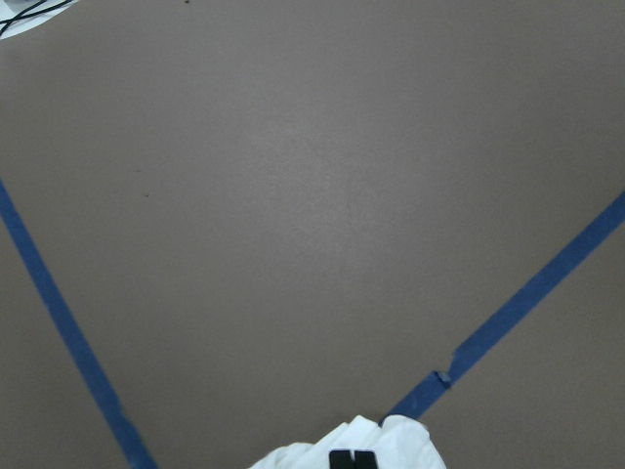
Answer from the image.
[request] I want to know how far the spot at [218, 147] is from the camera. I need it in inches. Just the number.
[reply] 11.1
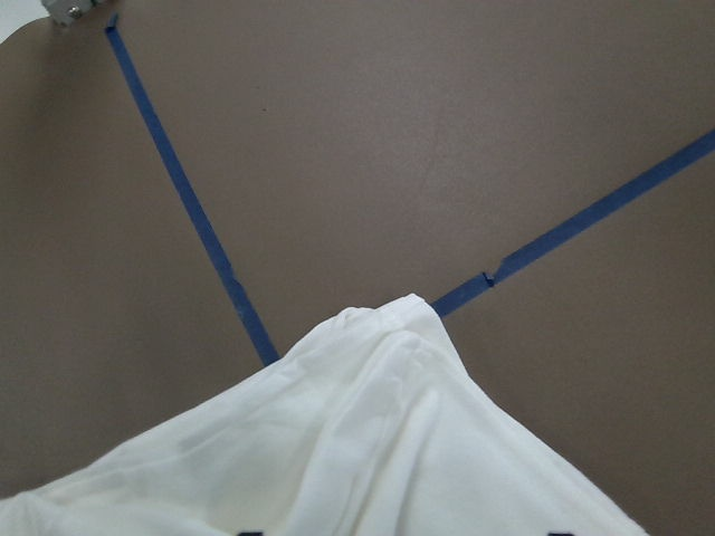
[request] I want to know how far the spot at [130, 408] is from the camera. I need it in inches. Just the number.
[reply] 11.8
